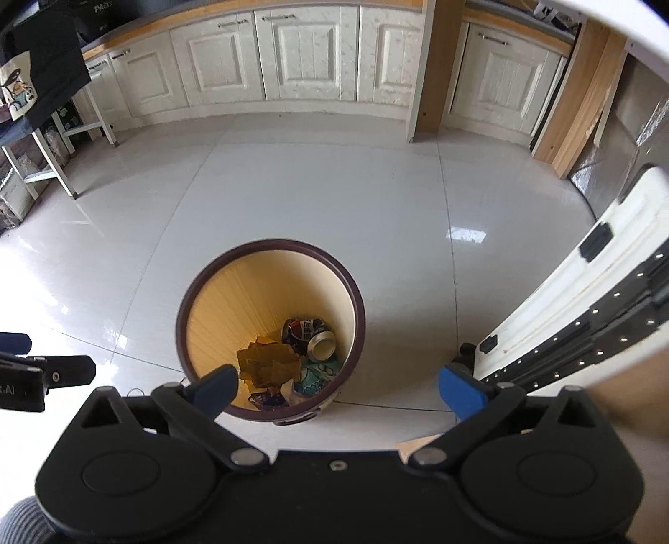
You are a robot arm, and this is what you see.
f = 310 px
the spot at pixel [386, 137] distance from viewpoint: 97 cm
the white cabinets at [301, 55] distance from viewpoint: 83 cm
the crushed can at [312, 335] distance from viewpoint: 57 cm
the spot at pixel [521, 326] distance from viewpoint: 37 cm
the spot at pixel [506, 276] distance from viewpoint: 71 cm
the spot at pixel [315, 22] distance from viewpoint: 72 cm
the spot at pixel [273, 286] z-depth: 51 cm
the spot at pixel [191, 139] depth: 100 cm
